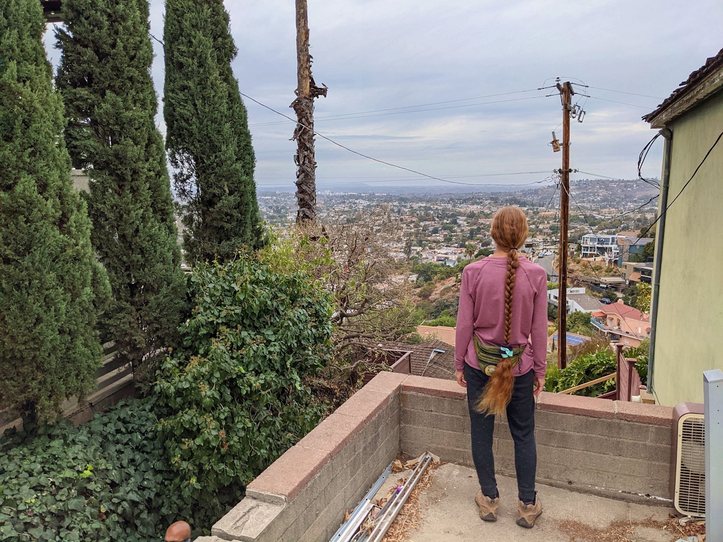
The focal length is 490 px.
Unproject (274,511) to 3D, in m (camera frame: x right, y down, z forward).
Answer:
(-0.41, 1.13, 2.32)

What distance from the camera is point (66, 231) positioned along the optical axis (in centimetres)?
402

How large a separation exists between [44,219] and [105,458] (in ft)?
6.49

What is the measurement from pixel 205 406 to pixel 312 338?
1.47 metres

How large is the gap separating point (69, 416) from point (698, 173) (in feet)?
21.9

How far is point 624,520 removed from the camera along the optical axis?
2.97 m

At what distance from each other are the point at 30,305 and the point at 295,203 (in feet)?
25.0

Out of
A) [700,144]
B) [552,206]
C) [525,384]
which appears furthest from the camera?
[552,206]

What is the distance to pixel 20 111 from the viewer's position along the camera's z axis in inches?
143

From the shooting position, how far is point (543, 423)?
3.34 metres

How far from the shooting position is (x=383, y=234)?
9.53 m

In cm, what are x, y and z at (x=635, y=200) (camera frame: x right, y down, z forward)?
(1092, -280, 1964)

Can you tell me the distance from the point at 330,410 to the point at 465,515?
391 cm

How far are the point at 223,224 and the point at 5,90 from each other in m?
3.32

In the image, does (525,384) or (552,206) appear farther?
(552,206)

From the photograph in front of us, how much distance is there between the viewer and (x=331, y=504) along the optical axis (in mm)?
2857

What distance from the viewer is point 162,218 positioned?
211 inches

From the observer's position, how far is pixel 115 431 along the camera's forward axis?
4.39 m

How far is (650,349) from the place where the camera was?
24.0ft

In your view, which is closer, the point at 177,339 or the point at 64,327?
the point at 64,327

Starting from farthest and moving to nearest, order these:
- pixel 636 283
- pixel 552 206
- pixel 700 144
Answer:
pixel 636 283
pixel 552 206
pixel 700 144

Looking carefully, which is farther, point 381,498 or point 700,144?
point 700,144

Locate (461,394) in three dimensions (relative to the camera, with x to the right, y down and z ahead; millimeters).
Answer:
(716, 886, 3541)
